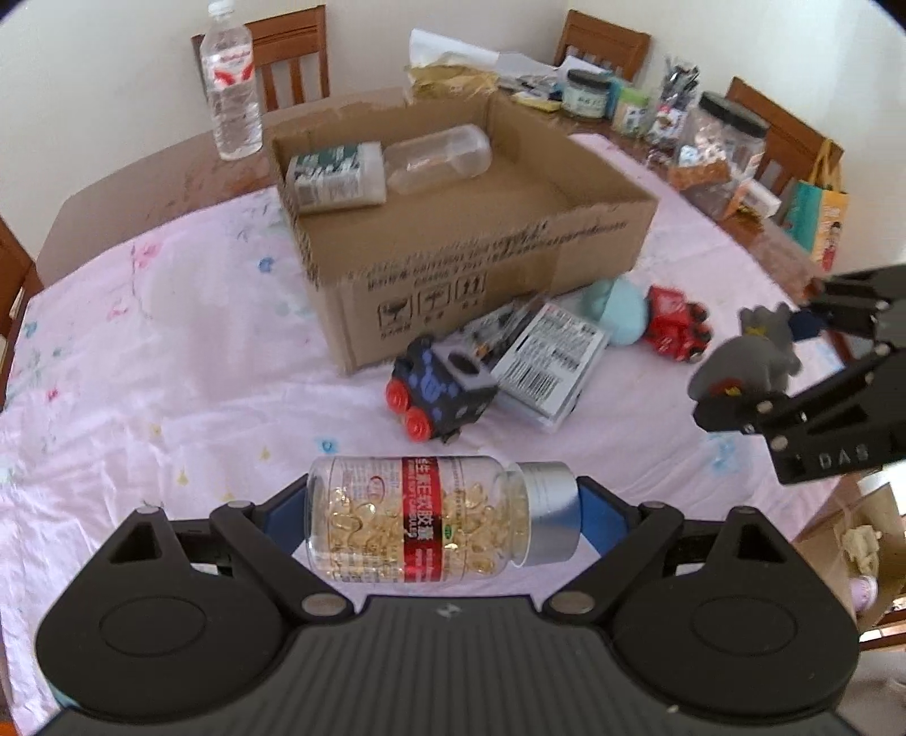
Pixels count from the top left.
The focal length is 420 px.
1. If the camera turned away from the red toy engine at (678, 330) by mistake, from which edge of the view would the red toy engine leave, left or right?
right
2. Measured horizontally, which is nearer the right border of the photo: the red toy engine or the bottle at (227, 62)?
the red toy engine
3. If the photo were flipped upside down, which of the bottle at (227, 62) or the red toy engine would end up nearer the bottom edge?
the bottle
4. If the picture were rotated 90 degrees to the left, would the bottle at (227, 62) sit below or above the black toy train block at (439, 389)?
below
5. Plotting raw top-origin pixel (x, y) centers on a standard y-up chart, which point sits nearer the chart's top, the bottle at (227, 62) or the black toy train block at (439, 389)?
the black toy train block
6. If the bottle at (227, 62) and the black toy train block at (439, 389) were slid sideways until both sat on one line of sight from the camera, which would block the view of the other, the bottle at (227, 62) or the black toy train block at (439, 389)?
the black toy train block
